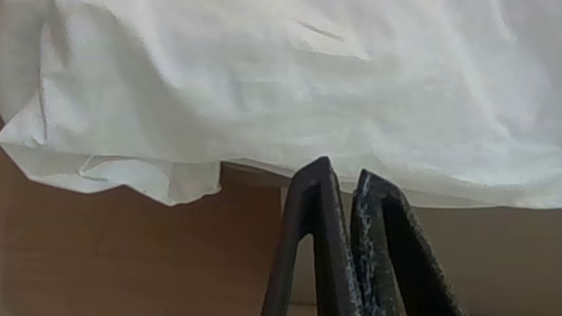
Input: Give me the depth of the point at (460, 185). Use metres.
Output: 0.518 m
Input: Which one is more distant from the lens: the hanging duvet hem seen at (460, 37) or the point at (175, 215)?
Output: the point at (175, 215)
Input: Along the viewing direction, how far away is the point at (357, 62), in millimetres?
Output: 479 mm
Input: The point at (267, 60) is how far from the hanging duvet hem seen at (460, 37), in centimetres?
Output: 15.7 cm
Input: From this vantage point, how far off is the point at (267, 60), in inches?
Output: 18.4 in
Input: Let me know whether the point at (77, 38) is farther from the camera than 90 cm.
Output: no
